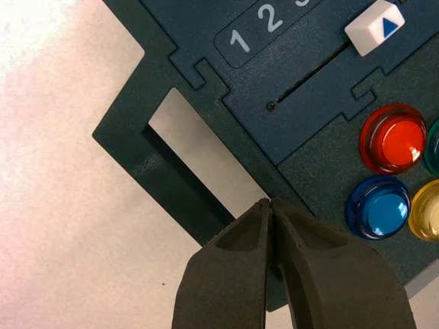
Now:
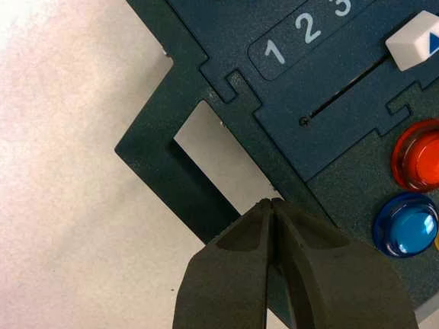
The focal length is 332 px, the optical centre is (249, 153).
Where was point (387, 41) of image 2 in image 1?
[346, 28]
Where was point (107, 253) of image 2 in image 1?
[99, 247]
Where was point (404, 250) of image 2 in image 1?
[377, 232]
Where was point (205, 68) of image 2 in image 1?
[174, 58]
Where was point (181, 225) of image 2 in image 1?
[170, 220]
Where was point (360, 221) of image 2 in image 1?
[333, 204]
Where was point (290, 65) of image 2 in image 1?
[255, 53]
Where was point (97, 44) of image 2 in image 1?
[85, 46]
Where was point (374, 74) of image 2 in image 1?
[337, 60]
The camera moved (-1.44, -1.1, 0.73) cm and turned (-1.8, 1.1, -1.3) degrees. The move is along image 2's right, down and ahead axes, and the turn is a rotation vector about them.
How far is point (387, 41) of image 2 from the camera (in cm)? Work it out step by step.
Match in image 1: (346, 28)
Lens distortion: small
Without the rotation = (346, 28) rotated by (1.8, -1.1, 1.3) degrees = (343, 19)
Shift in x = 343 - 387 = -44 px
Pixels from centre = 343 - 249 = 94 px
Depth = (focal length * move right - pixels from centre * move ahead) / shift = (332 * (-1.44) - 94 * 0.73) / (-44) = (-478.08 - 68.62) / (-44) = -546.7 / (-44) = 12.4 cm
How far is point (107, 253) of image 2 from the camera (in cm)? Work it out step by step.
Match in image 1: (99, 247)
Lens distortion: small
Without the rotation = (99, 247) rotated by (1.8, -1.1, 1.3) degrees = (91, 233)
Shift in y = 233 - 253 = -20 px
Pixels from centre = 233 - 153 = 80 px
Depth = (focal length * move down - pixels from centre * move ahead) / shift = (332 * (-1.1) - 80 * 0.73) / (-20) = (-365.2 - 58.4) / (-20) = -423.6 / (-20) = 21.2 cm
